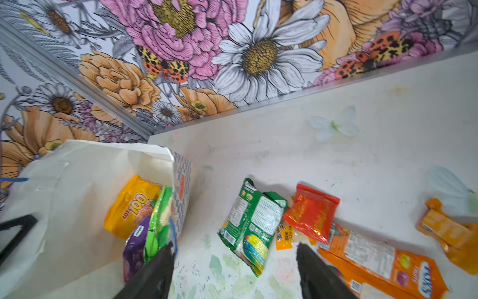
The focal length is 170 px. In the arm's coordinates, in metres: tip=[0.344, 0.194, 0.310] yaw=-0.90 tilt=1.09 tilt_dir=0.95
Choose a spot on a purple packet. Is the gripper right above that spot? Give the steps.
Purple packet: at (133, 261)
Going straight down, the gripper lands at: (305, 263)
Gap right in the image ≈ -0.280 m
Gap up in the image ≈ 0.006 m
Image right, in the arm's axes = (cos(yaw), sin(yaw)) = (cos(-0.90), sin(-0.90)) = (0.622, -0.783)
Image up, in the arm's axes = (-sin(yaw), cos(yaw)) = (0.783, 0.622)
Move = gap right × image right + gap up × image up = -0.280 × (0.622, -0.783) + 0.006 × (0.783, 0.622) = (-0.169, 0.223) m
Goal = tip + move = (0.344, 0.194) + (-0.169, 0.223) = (0.175, 0.417) m
Length of the move = √((-0.169)² + 0.223²) = 0.280 m
Lined up (within 0.02 m)? 0.280 ≥ 0.02, so no
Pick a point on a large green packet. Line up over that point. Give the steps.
Large green packet: at (246, 233)
Going straight down, the gripper lands at: (305, 263)
Gap right in the image ≈ -0.108 m
Gap up in the image ≈ 0.055 m
Image right, in the arm's axes = (cos(yaw), sin(yaw)) = (cos(-0.90), sin(-0.90)) = (0.622, -0.783)
Image up, in the arm's axes = (-sin(yaw), cos(yaw)) = (0.783, 0.622)
Move = gap right × image right + gap up × image up = -0.108 × (0.622, -0.783) + 0.055 × (0.783, 0.622) = (-0.024, 0.119) m
Goal = tip + move = (0.344, 0.194) + (-0.024, 0.119) = (0.320, 0.313) m
Length of the move = √((-0.024)² + 0.119²) = 0.121 m
Already lined up (within 0.02 m)? 0.121 ≥ 0.02, so no
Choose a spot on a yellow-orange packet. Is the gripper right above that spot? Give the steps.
Yellow-orange packet: at (132, 207)
Going straight down, the gripper lands at: (305, 263)
Gap right in the image ≈ -0.359 m
Gap up in the image ≈ 0.116 m
Image right, in the arm's axes = (cos(yaw), sin(yaw)) = (cos(-0.90), sin(-0.90)) = (0.622, -0.783)
Image up, in the arm's axes = (-sin(yaw), cos(yaw)) = (0.783, 0.622)
Move = gap right × image right + gap up × image up = -0.359 × (0.622, -0.783) + 0.116 × (0.783, 0.622) = (-0.132, 0.353) m
Goal = tip + move = (0.344, 0.194) + (-0.132, 0.353) = (0.212, 0.547) m
Length of the move = √((-0.132)² + 0.353²) = 0.377 m
Lined up (within 0.02 m)? 0.377 ≥ 0.02, so no
